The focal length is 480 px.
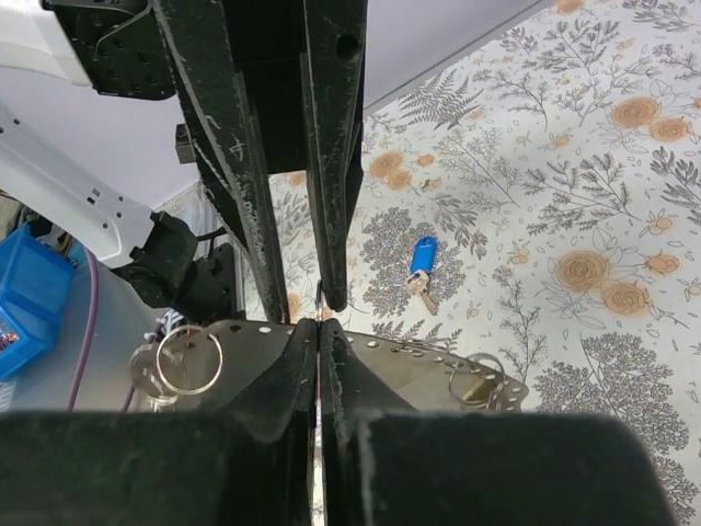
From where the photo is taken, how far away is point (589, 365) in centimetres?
35.9

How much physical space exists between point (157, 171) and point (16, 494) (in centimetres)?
85.0

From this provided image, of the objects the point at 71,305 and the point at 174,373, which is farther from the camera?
the point at 71,305

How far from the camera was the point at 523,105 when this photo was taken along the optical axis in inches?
21.47

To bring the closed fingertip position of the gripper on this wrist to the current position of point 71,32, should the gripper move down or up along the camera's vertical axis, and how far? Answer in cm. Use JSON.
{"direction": "up", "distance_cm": 14.3}

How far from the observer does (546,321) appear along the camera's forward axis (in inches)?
15.48

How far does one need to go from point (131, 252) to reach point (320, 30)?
1.300ft

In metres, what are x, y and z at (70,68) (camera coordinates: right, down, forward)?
(-0.161, -0.112, 0.263)

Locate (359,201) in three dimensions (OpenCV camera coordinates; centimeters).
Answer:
(1.0, -7.6, 58.6)

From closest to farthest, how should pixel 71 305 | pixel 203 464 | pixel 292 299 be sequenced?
pixel 203 464
pixel 292 299
pixel 71 305

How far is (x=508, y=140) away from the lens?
52.6 centimetres

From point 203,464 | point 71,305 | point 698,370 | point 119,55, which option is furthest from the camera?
point 71,305

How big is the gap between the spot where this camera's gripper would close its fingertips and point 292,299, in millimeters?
402

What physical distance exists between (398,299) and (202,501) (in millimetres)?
450

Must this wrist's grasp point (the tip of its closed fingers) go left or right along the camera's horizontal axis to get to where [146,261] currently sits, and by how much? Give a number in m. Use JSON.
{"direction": "left", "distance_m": 0.201}

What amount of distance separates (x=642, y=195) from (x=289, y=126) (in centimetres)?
35.5

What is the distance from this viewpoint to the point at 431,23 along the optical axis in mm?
710

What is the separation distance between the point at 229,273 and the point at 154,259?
13.8cm

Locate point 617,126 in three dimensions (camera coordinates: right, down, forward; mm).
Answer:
(255, -131, 468)

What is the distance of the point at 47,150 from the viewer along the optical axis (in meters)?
0.417

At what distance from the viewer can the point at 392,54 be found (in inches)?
28.74

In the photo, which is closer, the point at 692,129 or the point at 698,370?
the point at 698,370

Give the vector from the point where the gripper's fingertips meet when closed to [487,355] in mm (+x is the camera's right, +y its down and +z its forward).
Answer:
(123, 57, 250)

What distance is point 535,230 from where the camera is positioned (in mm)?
446

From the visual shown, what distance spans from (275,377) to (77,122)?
777mm

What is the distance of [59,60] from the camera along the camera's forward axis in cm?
26.1

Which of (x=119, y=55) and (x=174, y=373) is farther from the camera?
(x=119, y=55)
